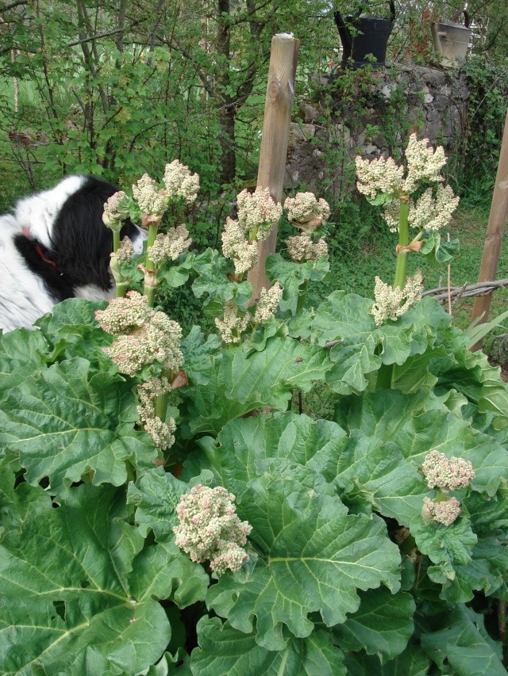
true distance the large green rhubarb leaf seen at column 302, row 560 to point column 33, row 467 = 1.8 ft
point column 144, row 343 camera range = 6.3 ft
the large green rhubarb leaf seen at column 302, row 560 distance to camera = 6.3 ft
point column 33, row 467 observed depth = 6.4 ft
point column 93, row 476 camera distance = 6.5 ft
